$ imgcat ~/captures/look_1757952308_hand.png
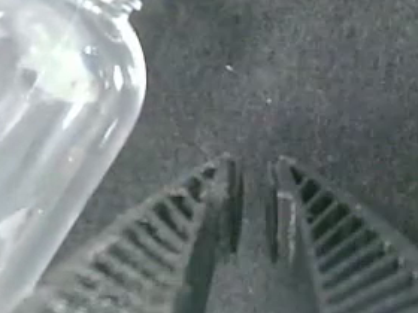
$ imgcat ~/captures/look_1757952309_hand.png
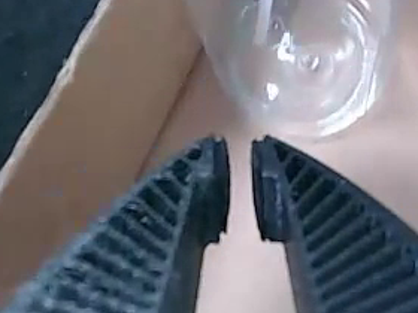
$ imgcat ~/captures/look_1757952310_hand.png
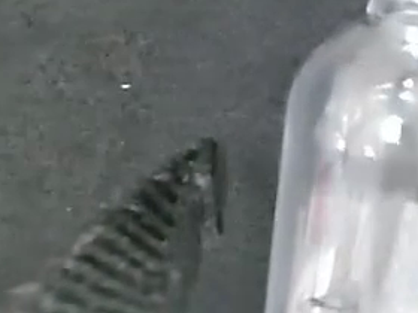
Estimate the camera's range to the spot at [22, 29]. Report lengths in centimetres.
14.5 centimeters
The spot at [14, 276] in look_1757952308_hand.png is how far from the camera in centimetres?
14.9 centimeters
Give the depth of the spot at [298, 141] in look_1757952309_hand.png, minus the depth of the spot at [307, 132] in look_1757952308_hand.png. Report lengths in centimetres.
3.0 centimeters
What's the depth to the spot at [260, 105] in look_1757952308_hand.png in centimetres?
14.1 centimeters
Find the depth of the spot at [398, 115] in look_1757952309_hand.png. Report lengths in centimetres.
16.4 centimeters
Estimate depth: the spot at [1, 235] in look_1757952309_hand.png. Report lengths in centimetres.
13.2 centimeters
